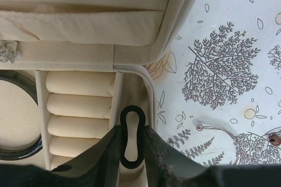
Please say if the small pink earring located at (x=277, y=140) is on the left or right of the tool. right
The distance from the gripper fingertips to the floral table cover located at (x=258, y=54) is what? 108 mm
